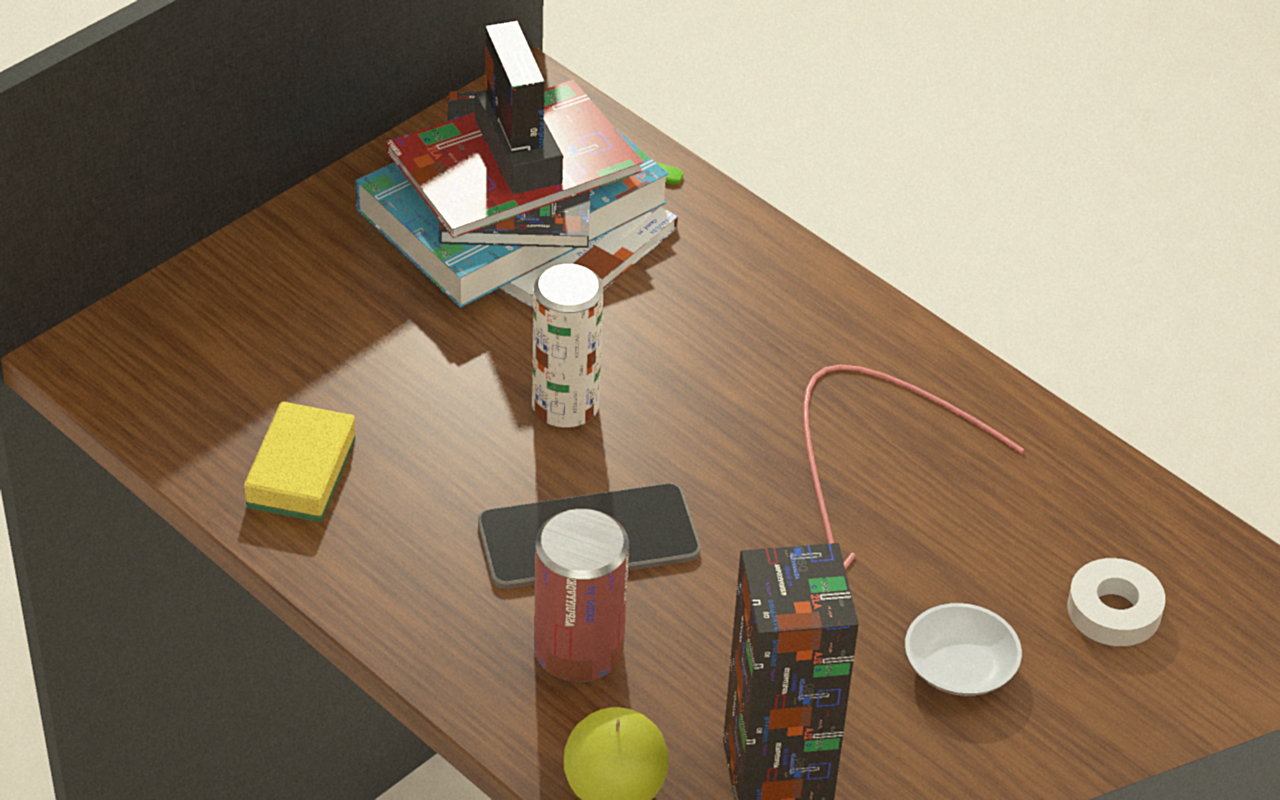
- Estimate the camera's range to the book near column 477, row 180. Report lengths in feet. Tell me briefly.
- 7.8 ft.
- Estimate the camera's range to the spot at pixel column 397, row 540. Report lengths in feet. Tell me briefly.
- 7.2 ft.
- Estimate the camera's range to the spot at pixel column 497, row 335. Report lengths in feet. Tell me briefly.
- 7.7 ft.
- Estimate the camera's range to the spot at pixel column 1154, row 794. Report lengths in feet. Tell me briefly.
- 6.7 ft.
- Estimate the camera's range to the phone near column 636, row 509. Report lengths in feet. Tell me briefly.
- 7.3 ft.
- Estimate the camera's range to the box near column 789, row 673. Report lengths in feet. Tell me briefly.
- 6.3 ft.
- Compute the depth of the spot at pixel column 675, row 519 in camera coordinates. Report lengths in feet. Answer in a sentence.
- I'd say 7.2 ft.
